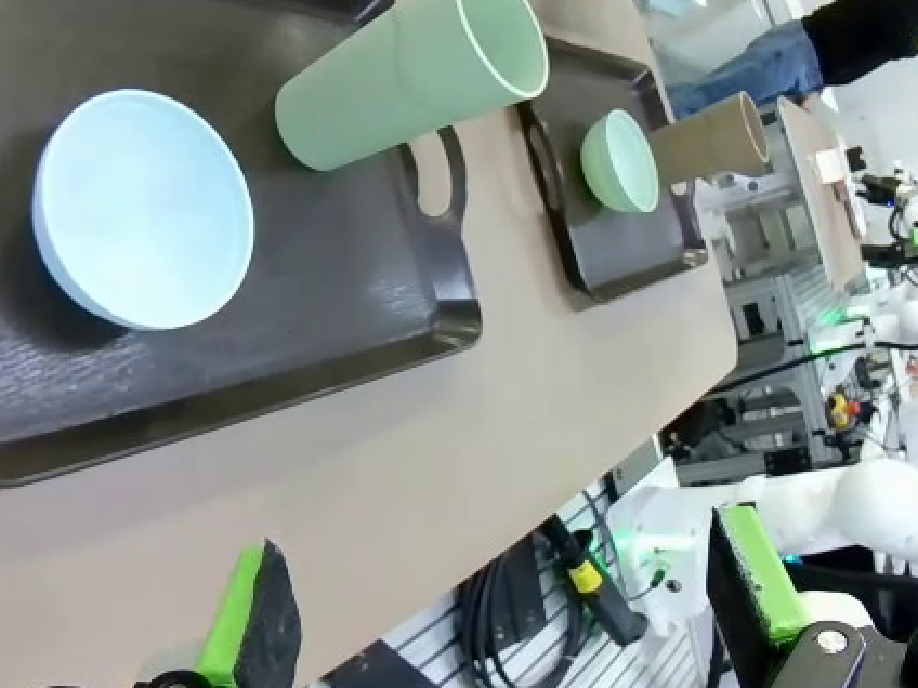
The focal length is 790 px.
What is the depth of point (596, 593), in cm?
97.5
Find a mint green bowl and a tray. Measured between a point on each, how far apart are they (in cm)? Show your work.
Mint green bowl: at (618, 165), depth ≈ 83.5 cm
Tray: at (27, 9), depth ≈ 38.0 cm
Offset in the image plane ≈ 42.3 cm
Depth offset = 83.5 - 38.0 = 45.5 cm
Total distance = √(offset in the image plane² + depth offset²) = √(42.3² + 45.5²) = 62.1 cm
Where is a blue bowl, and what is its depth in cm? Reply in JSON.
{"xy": [141, 197], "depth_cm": 37.2}
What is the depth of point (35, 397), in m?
0.337
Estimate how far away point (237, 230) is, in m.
0.407
